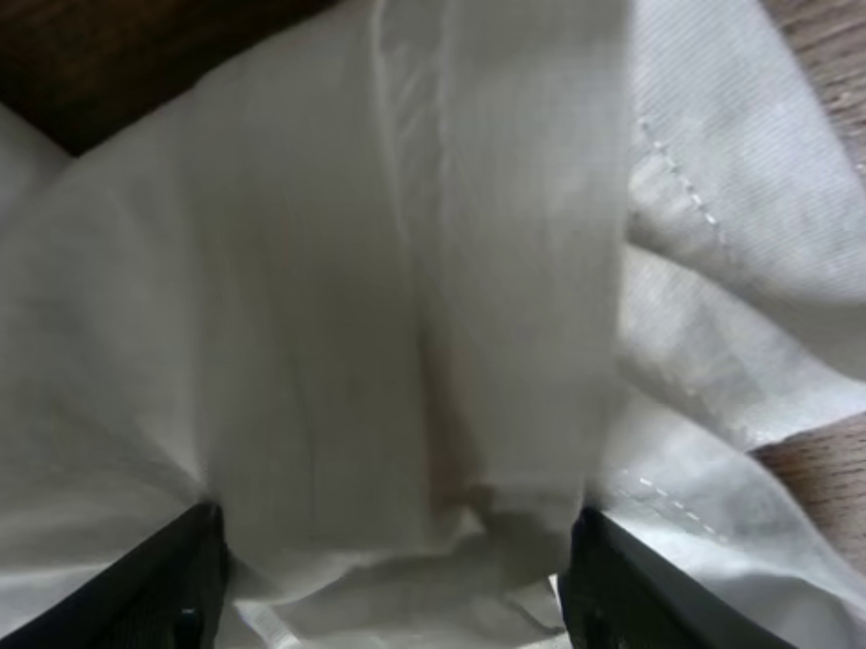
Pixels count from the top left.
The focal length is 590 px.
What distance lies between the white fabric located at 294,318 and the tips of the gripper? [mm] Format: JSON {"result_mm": 41}
